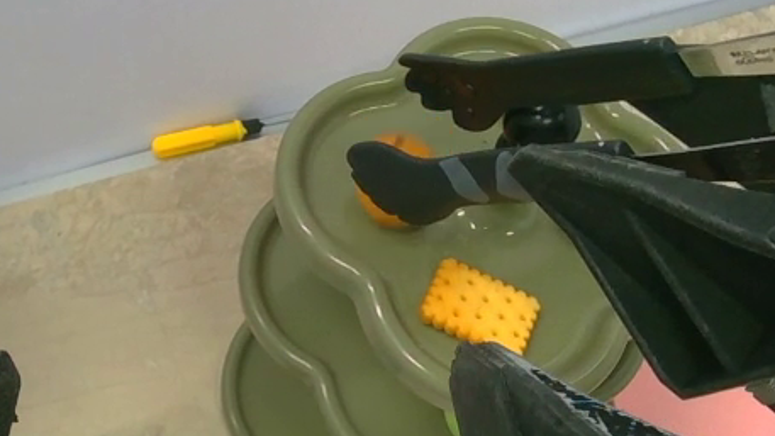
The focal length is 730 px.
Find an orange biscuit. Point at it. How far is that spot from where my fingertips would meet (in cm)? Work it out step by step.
Where the fingertips would meet: pixel (245, 359), depth ≈ 14.8 cm
Orange biscuit: pixel (475, 309), depth ≈ 31.1 cm
Ahead = object depth − fingertip depth = 31.1 − 14.8 = 16.3 cm
Right of the fingertips ≈ 9.0 cm
Down from the fingertips ≈ 0.6 cm
Straight-line distance = √(ahead² + right² + down²) = √(16.3² + 9.0² + 0.6²) = 18.6 cm
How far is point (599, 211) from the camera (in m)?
0.20
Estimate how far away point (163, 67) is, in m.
0.59
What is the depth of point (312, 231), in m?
0.32
